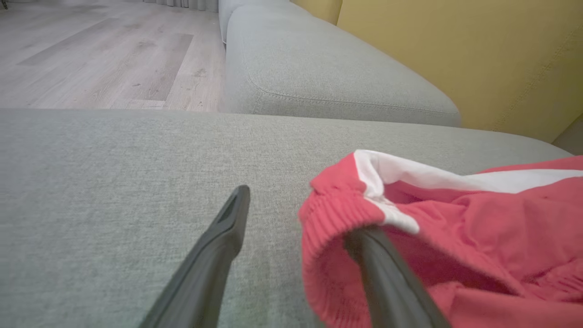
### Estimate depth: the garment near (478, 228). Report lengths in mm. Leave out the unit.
115

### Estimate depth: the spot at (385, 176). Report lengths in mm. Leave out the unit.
133

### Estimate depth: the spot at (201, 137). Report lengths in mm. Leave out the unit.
187

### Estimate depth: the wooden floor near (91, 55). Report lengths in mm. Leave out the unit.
1160

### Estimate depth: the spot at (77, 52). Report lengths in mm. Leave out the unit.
1163

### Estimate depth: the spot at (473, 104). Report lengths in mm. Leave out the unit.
575

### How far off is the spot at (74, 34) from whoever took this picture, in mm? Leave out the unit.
1356

